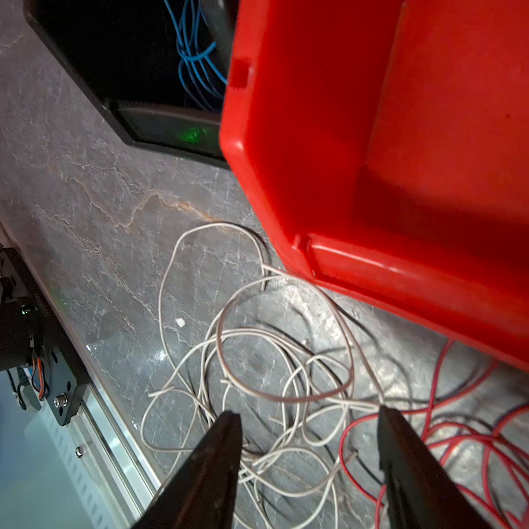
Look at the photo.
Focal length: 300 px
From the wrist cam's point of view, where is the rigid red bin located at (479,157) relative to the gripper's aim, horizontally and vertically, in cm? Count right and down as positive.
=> [6.6, -6.9]
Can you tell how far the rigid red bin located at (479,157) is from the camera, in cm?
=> 11.4
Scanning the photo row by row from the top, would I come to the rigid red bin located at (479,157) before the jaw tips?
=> yes
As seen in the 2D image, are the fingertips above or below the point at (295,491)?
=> above
